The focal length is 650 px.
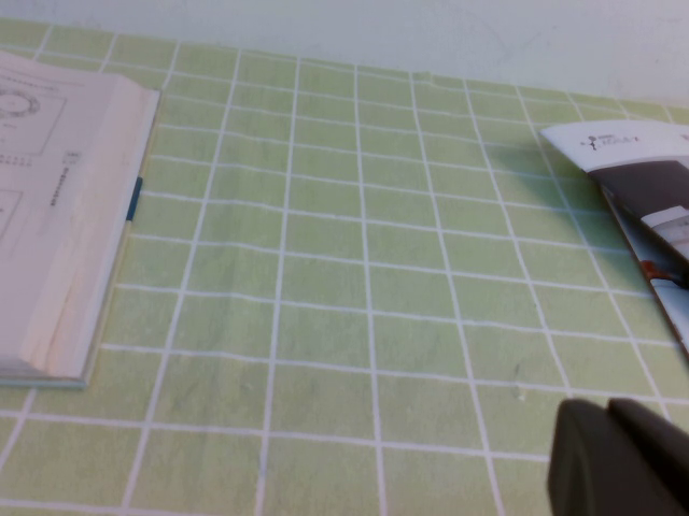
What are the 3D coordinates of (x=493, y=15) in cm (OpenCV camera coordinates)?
(12.7, -21.8, 55.7)

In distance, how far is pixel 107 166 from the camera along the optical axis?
1.278 feet

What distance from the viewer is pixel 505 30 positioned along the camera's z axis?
22.32 inches

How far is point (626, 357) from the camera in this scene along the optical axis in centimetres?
36.8

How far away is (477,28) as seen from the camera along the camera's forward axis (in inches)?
22.17

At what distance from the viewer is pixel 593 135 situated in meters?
0.513

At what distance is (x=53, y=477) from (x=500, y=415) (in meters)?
0.201

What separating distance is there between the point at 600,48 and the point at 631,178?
179 mm

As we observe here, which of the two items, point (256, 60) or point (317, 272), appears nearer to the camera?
point (317, 272)

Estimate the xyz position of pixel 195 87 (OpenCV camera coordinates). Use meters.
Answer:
(-0.112, -0.141, 0.498)

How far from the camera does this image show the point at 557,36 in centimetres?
57.5

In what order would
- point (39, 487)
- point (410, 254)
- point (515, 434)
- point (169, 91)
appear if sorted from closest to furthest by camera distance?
point (39, 487)
point (515, 434)
point (410, 254)
point (169, 91)

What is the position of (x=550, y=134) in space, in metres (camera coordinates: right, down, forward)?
(0.162, -0.108, 0.513)

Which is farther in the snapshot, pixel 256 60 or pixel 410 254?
pixel 256 60

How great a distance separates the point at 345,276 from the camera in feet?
1.229

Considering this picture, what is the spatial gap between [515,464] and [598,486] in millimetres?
230

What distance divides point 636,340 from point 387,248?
154 mm

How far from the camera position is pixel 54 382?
28.6cm

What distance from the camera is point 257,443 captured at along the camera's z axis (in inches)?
11.22

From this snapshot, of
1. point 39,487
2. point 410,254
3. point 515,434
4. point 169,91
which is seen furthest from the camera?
point 169,91

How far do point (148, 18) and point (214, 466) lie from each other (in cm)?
40.3

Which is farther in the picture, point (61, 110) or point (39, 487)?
point (61, 110)

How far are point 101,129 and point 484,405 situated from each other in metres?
0.282
